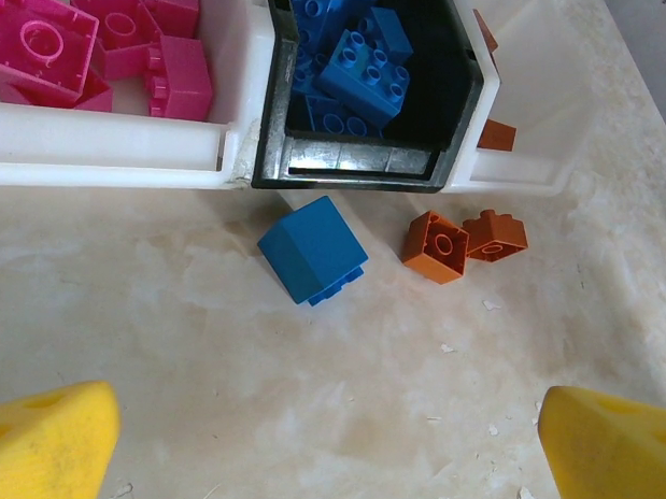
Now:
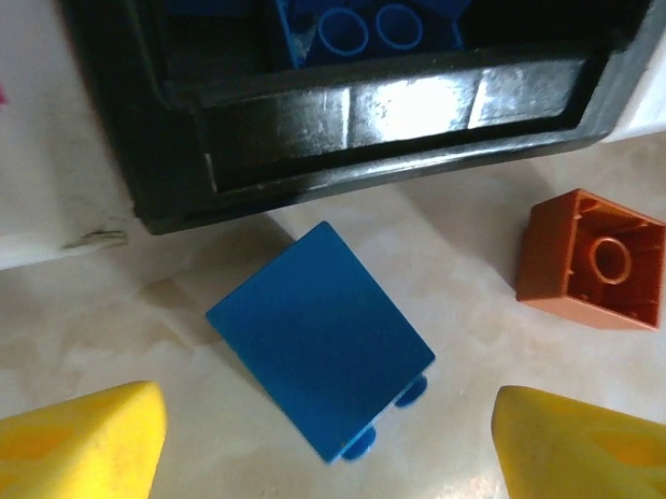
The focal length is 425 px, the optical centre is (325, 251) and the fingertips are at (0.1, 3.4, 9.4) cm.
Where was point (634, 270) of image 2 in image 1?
[453, 250]
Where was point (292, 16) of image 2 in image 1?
[313, 113]
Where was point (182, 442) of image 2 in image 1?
[239, 300]
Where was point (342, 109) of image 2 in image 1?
[336, 152]
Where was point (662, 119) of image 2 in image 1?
[463, 186]
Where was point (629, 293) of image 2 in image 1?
[451, 259]
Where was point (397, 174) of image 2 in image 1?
[355, 185]
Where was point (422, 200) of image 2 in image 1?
[360, 211]
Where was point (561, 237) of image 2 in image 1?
[422, 229]
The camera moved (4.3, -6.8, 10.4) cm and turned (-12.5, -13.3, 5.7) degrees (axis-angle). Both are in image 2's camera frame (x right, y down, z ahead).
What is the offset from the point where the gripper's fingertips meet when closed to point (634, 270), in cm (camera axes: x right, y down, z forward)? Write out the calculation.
In image 1: (453, 250)
Lens distortion: small
With the camera's turn undone = (453, 250) rotated by (12.5, 13.3, -5.7) degrees = (571, 130)
Parallax in y = 130 - 270 = -140 px
Pixels from centre = 130 - 251 = -121 px
Depth = (focal length · move down - pixels from centre · move ahead) / parallax = (425 · (-6.8) - (-121) · 10.4) / (-140) = (-2890 - (-1258.4)) / (-140) = -1631.6 / (-140) = 11.7 cm
Right of the camera ≈ 8.7 cm
Down from the camera ≈ 0.5 cm
Offset = (right, down, depth) - fingertips = (8.7, 0.5, 11.7) - (0.1, 3.4, 9.4) = (8.6, -2.9, 2.3) cm
Between the fingers? no
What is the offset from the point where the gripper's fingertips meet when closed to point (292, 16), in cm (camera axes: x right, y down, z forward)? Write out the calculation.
In image 1: (313, 113)
Lens distortion: small
With the camera's turn undone = (313, 113) rotated by (12.5, 13.3, -5.7) degrees = (397, -6)
Parallax in x = 397 - 292 = 105 px
Pixels from centre = 397 - 325 = 72 px
Depth = (focal length · move right - pixels from centre · move ahead) / parallax = (425 · 4.3 - 72 · 10.4) / 105 = (1827.5 - 748.8) / 105 = 1078.7 / 105 = 10.3 cm
Right of the camera = (x - centre x) · depth / focal length = (292 - 325) · 10.3 / 425 = -0.8 cm
Down from the camera = (y - centre y) · depth / focal length = (16 - 251) · 10.3 / 425 = -5.7 cm
Offset = (right, down, depth) - fingertips = (-0.8, -5.7, 10.3) - (0.1, 3.4, 9.4) = (-0.9, -9.1, 0.9) cm
Between the fingers? no
